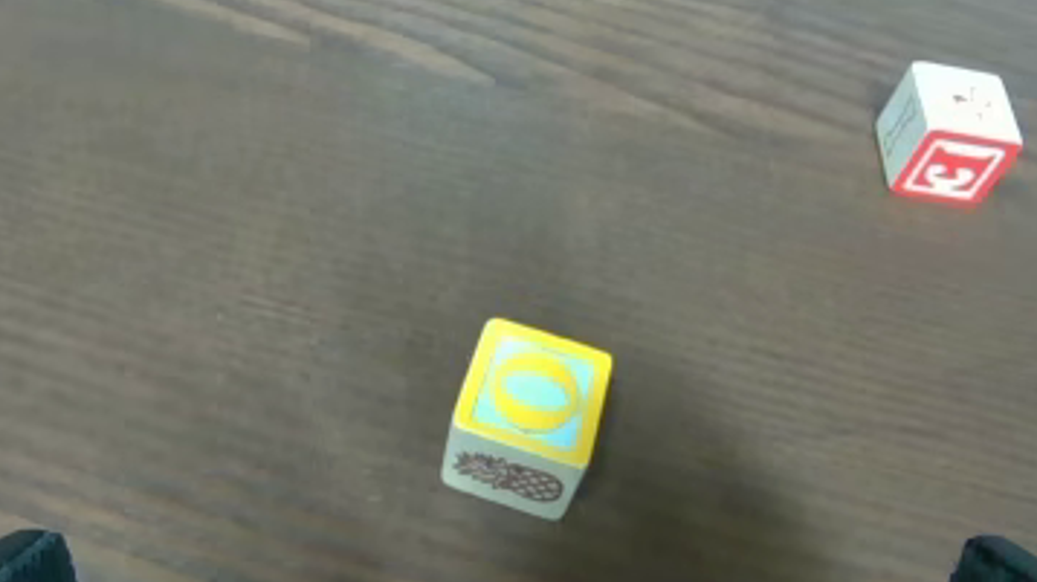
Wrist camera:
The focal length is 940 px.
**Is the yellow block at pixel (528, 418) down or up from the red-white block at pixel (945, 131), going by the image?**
down

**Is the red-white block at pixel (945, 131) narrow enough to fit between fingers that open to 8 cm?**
yep

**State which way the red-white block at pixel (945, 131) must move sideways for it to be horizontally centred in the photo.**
left

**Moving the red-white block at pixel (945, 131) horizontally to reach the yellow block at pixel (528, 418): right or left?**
left

